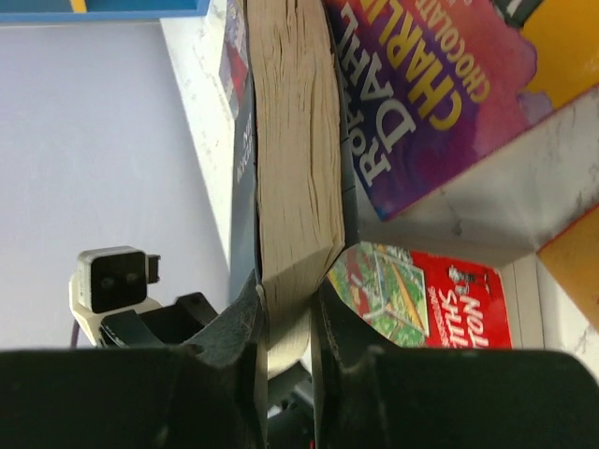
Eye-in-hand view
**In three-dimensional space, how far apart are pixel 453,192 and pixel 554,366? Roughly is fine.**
16 centimetres

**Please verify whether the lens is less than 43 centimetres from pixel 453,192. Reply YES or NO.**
YES

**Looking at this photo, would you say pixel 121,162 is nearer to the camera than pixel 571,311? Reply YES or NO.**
NO

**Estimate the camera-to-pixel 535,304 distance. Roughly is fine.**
15 centimetres

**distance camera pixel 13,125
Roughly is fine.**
64 centimetres

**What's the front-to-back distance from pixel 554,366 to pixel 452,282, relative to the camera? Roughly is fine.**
13 centimetres

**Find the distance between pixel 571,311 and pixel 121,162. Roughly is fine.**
74 centimetres

